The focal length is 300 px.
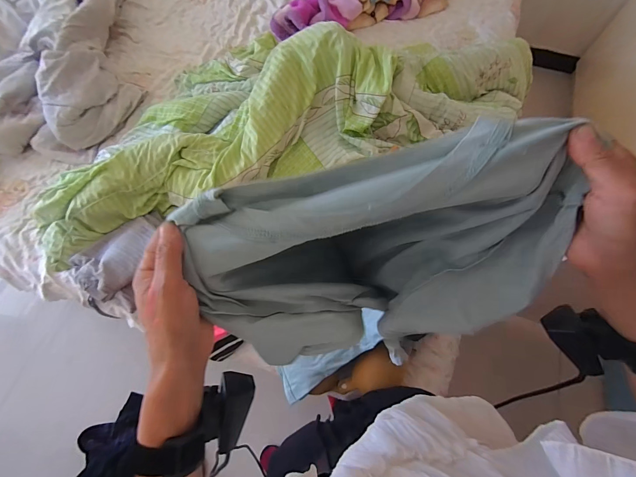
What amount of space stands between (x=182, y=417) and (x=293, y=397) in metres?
0.466

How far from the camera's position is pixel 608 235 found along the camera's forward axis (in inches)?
8.36

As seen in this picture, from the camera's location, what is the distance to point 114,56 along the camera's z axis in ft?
3.936

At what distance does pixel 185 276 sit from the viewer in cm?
24.1

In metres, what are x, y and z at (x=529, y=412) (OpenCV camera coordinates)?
(0.461, 0.378, 0.654)

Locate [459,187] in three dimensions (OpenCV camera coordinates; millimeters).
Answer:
(104, -37, 221)

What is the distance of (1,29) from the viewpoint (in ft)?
3.916

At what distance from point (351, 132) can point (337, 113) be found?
71 millimetres

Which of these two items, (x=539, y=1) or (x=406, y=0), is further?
(x=539, y=1)

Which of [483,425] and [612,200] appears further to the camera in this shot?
[483,425]

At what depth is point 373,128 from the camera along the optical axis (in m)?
0.919

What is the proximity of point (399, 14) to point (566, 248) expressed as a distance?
1366 millimetres

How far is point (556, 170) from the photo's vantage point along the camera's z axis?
0.224 m

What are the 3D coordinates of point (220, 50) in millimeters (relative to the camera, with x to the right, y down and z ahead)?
(-393, -757, 1214)

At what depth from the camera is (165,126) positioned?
0.955 meters

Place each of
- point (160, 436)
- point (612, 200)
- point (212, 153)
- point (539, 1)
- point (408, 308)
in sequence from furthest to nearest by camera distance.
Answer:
point (539, 1) > point (212, 153) > point (408, 308) > point (160, 436) > point (612, 200)

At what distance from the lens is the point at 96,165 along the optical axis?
83.6 cm

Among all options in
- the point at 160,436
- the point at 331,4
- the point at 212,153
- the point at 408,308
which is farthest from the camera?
the point at 331,4

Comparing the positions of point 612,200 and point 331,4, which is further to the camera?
point 331,4

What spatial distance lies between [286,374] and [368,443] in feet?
1.178

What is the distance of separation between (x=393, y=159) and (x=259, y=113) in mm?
739

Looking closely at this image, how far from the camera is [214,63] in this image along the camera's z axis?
108.3 cm

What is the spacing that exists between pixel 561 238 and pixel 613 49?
5.744 feet
